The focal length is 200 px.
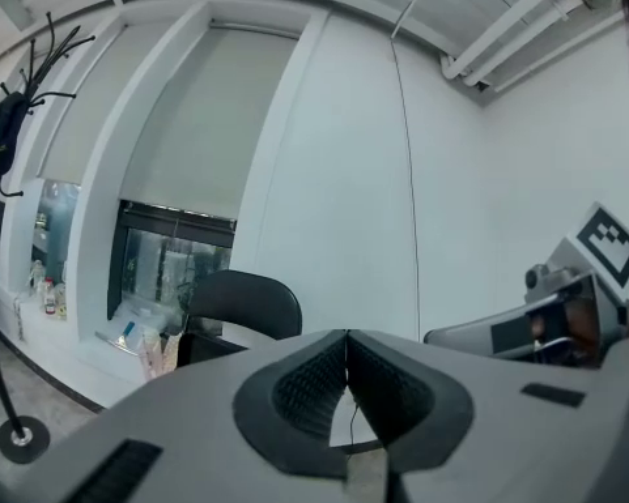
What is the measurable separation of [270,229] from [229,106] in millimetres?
782

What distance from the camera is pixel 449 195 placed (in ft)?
3.067

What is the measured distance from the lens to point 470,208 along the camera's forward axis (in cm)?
96.4

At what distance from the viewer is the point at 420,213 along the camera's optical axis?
897 mm

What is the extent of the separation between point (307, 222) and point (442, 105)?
4.083ft

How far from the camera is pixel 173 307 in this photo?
1032 mm

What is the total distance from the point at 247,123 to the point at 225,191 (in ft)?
1.302

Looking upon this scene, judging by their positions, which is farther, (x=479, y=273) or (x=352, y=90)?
(x=479, y=273)

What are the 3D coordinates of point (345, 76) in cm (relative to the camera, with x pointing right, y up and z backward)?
(14.3, 96.3, -83.6)

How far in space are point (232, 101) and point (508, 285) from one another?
2032mm

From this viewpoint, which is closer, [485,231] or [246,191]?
[246,191]

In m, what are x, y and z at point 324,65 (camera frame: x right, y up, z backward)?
(0.022, 1.015, -0.818)

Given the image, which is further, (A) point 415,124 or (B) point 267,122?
(A) point 415,124

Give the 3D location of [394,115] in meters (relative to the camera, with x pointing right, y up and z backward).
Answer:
(0.424, 0.754, -0.881)

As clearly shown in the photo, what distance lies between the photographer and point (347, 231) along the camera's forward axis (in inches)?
32.93

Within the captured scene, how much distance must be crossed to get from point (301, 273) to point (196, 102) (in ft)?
3.674

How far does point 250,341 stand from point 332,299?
0.377 metres

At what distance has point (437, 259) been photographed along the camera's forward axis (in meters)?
0.915

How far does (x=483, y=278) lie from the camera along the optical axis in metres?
0.977

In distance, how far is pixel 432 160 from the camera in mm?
918

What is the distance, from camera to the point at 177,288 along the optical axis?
1038 mm
